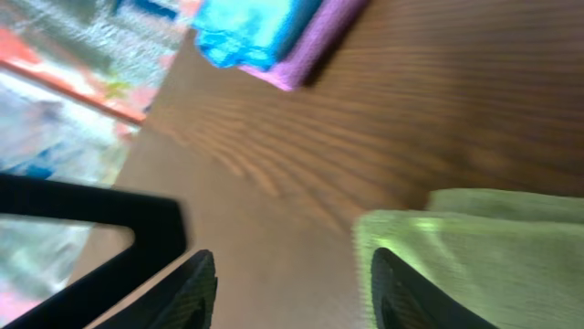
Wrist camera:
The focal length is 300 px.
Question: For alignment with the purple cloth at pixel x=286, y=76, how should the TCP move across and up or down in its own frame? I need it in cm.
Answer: Left 0.3 cm, up 3.3 cm

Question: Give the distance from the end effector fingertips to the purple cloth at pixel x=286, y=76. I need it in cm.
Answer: Approximately 19.3 cm

